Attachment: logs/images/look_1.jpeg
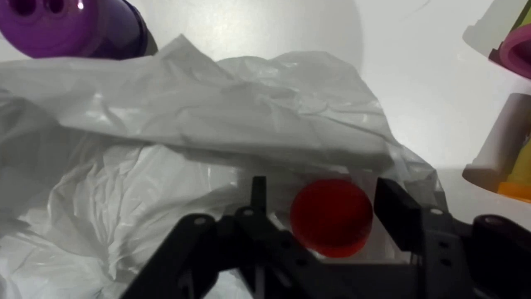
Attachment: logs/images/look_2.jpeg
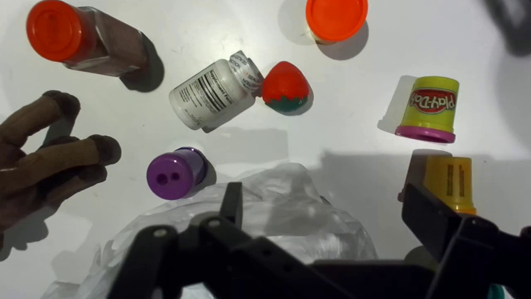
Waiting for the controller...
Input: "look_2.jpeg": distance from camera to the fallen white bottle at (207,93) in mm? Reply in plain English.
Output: Approximately 276 mm.
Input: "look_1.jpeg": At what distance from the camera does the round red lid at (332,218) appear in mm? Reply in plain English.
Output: The camera is 158 mm from the round red lid at (332,218).
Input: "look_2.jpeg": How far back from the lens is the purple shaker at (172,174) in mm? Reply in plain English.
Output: It's roughly 285 mm from the lens.
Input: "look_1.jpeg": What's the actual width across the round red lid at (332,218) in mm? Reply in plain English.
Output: 45 mm, roughly.
